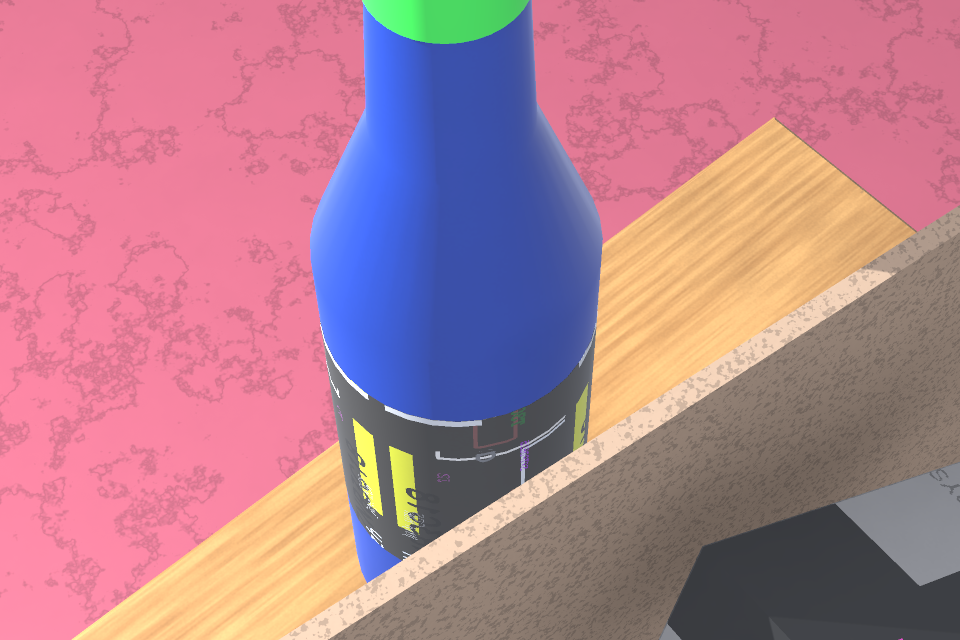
### Give me the range from the camera to point [956, 457]. Use m.
I'd estimate 0.440 meters.

### At what distance from the camera does point [204, 506] appear (m)?
Approximately 1.546 meters.

### Could you estimate how far point [886, 266] is from the camera (m)?
0.323 meters from the camera.

### Distance of point [418, 478] from the lens (m)?
Looks like 0.394 meters.

### Camera distance of point [306, 306] (m)?
Its depth is about 1.657 meters.

### Where along the depth axis is point [573, 422], counting from the camera (m)?
Depth: 0.397 meters.

### Would you say point [122, 510] sits under 2 meters away from the camera?
yes

